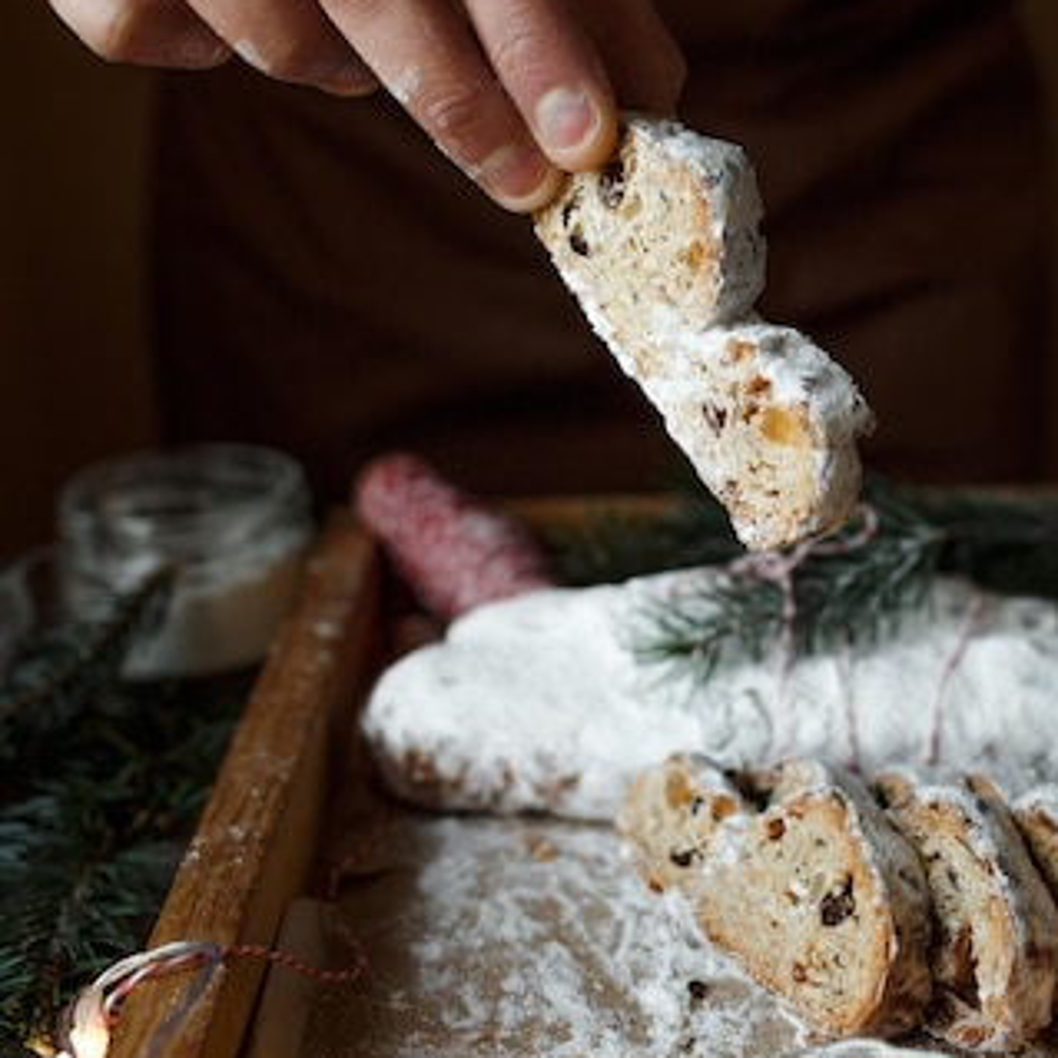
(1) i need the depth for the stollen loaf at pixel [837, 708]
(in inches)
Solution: 32.1 inches.
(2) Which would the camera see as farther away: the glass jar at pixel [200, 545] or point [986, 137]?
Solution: point [986, 137]
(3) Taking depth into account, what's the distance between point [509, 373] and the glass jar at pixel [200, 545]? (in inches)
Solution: Approximately 10.4 inches.
